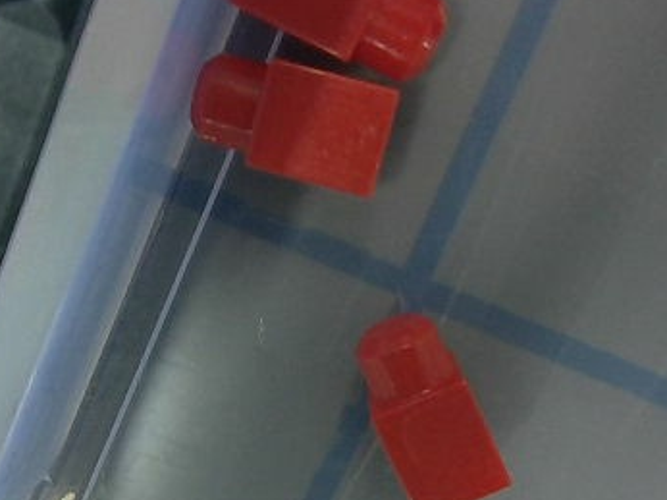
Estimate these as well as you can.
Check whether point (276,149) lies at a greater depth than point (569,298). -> Nope
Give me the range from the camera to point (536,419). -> 305 mm
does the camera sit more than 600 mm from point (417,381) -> Nope
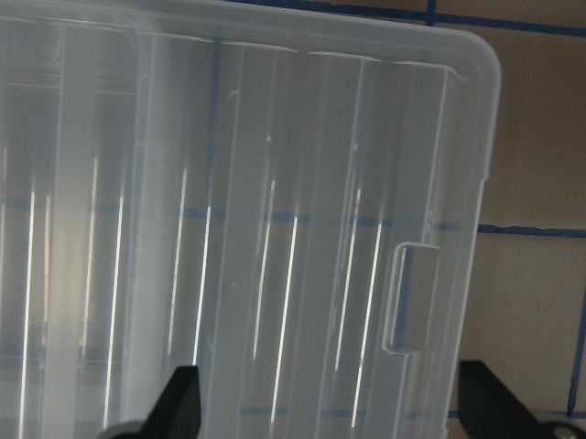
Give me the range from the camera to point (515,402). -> 117 mm
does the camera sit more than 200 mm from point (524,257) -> Yep
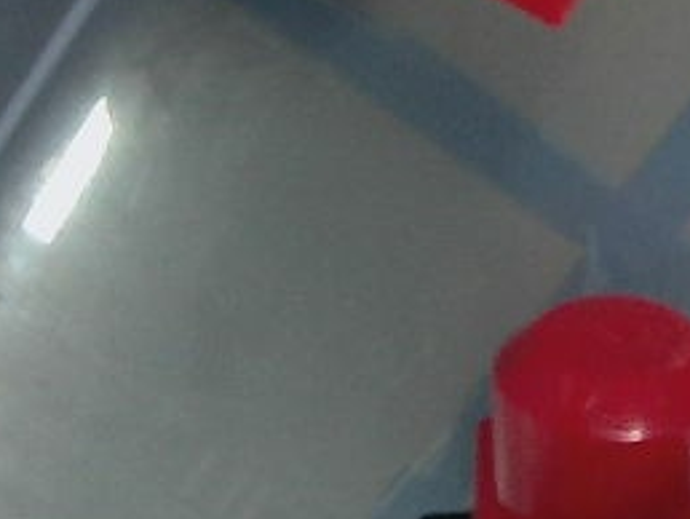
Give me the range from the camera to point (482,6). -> 148 mm
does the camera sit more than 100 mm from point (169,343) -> Yep
